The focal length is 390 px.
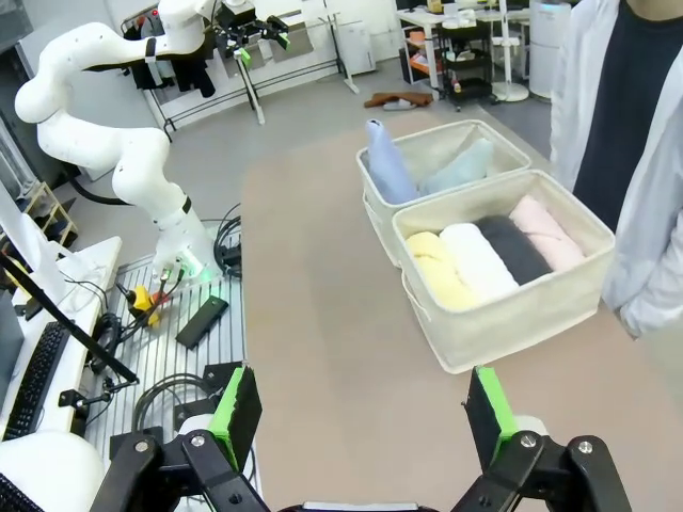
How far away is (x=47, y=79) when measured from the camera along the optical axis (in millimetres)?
610

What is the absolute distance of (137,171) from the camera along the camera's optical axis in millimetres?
752

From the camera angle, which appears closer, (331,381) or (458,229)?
(331,381)

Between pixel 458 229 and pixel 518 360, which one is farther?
pixel 458 229

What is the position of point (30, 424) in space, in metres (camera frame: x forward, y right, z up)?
(0.676, -0.774, -0.395)

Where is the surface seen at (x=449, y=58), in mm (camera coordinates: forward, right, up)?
(2690, 854, 1642)

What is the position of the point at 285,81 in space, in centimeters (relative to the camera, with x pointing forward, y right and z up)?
(403.2, -64.2, 208.2)

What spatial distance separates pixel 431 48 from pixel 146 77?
2796mm

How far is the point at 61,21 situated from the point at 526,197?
15.473ft

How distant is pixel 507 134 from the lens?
2479 mm

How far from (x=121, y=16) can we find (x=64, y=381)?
4024mm

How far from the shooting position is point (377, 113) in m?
3.12

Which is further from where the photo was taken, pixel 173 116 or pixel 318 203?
pixel 173 116

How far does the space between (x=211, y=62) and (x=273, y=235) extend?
3790mm

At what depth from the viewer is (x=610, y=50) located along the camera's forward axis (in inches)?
18.20

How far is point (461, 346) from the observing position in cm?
48.2

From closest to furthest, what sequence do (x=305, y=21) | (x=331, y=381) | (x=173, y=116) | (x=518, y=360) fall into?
(x=518, y=360), (x=331, y=381), (x=305, y=21), (x=173, y=116)

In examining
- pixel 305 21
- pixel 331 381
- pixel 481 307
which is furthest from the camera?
pixel 305 21

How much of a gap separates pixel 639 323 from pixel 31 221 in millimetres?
1710

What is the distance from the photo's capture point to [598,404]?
17.04 inches

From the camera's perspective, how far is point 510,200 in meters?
0.62

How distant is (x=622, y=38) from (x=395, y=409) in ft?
2.26

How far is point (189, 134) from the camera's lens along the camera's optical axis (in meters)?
3.84
